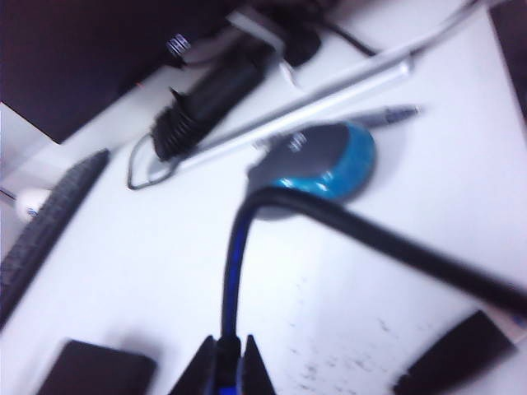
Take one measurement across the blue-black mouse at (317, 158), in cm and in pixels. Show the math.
Actual span ≈ 6.8 cm
Edges: (265, 155), (373, 163)
Apparent span = sqrt((373 - 265)^2 + (163 - 155)^2) = 108 px
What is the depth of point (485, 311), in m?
0.14
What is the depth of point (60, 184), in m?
0.64
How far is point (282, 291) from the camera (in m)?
0.21
